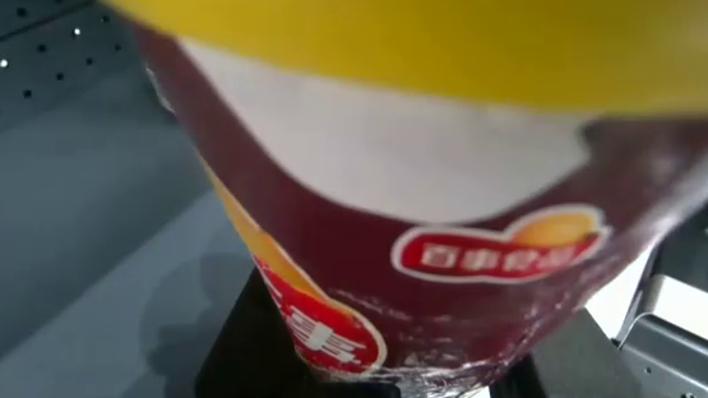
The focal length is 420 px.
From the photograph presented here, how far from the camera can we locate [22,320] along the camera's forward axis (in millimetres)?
216

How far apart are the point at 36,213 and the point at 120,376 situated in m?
0.125

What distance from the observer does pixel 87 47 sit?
32.0cm

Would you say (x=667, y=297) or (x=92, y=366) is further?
(x=667, y=297)

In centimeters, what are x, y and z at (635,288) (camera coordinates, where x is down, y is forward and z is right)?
(8.4, 38.2, 26.4)

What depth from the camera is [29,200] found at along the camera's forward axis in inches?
10.33

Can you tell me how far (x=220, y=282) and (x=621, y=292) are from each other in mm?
356

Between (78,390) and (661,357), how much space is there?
42.0 cm

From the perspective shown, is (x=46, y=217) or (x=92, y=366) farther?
(x=46, y=217)

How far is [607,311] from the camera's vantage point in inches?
14.47

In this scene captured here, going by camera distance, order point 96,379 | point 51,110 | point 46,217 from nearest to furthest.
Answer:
point 96,379
point 46,217
point 51,110

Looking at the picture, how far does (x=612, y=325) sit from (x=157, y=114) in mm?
423

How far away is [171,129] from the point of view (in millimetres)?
315

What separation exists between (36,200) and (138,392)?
0.481ft

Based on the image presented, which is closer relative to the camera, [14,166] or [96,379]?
[96,379]

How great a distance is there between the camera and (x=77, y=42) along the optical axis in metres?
0.312

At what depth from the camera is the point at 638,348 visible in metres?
0.350

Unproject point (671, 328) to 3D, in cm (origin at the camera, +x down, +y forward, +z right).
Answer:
(10.9, 34.0, 26.7)

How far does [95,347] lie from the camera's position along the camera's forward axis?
8.33 inches

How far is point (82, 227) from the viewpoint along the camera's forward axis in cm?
25.4

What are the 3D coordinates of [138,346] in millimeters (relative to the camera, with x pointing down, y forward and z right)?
(76, 214, -111)

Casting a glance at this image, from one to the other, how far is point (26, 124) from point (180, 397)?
0.237 metres

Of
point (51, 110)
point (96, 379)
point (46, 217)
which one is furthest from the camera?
point (51, 110)
